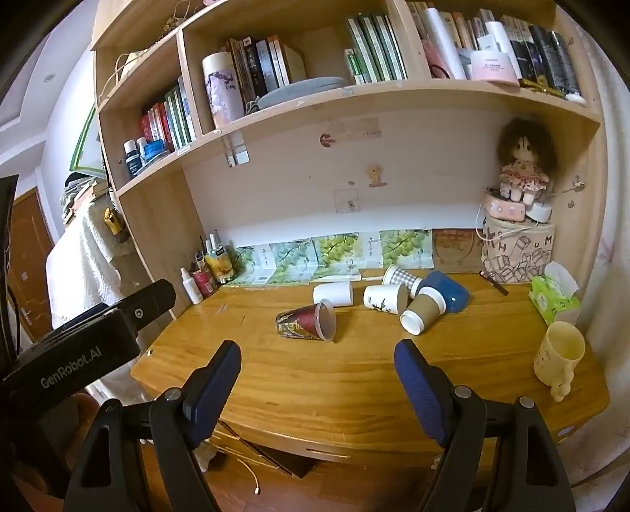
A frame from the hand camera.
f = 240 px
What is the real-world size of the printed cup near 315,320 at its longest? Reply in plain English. The estimated length of the printed cup near 315,320 is 129 mm.
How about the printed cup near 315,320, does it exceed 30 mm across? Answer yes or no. Yes.
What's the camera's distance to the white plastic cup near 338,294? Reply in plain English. In this image, the depth of the white plastic cup near 338,294 is roughly 559 mm.
